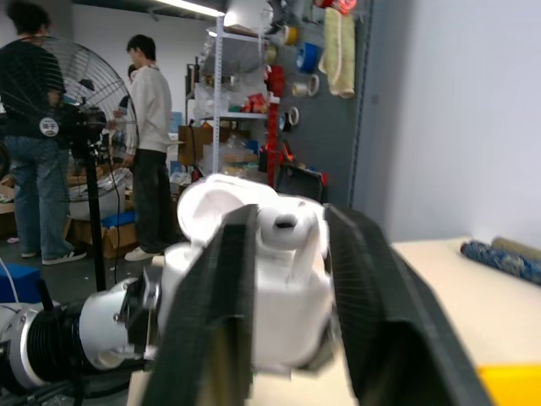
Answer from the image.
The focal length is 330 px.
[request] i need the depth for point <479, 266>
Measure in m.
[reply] 0.701 metres or so.
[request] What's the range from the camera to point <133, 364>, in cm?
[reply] Roughly 28.5 centimetres.
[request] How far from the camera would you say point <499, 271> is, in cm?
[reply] 68.1 centimetres or so.
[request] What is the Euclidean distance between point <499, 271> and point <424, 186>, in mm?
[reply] roughly 356 millimetres
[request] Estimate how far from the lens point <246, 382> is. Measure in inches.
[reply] Approximately 2.7 inches.
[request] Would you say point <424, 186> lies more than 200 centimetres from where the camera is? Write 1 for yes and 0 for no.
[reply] 0
